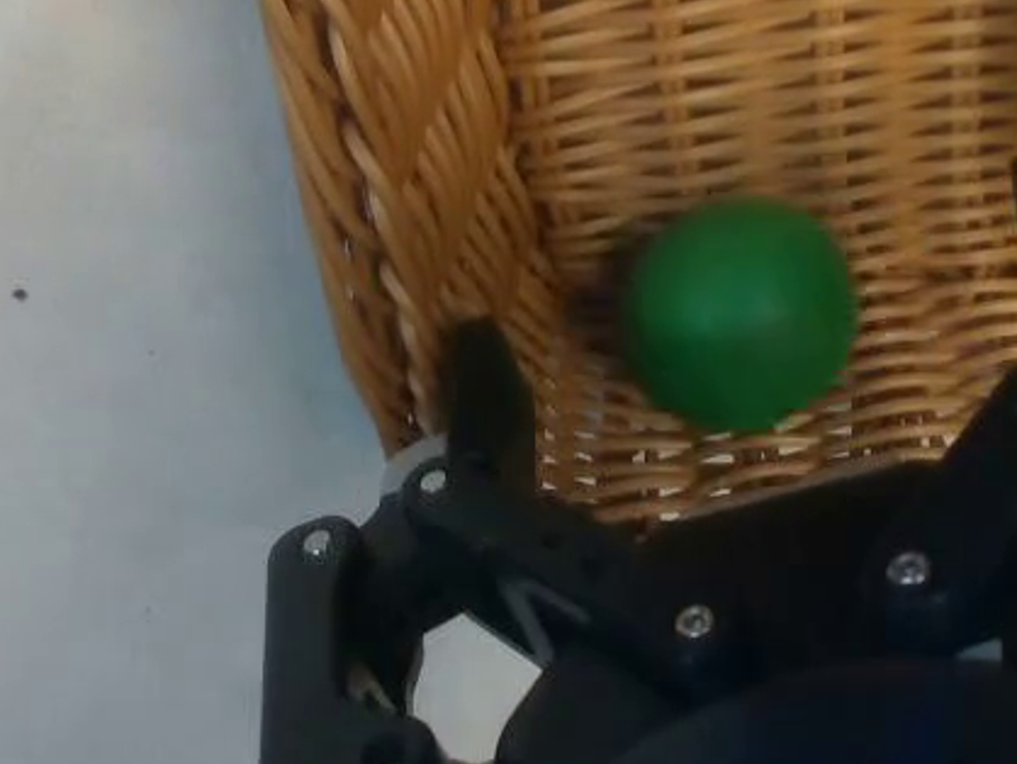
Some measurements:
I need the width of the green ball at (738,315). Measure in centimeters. 4.4 centimeters
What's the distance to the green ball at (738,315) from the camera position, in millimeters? 262 millimeters
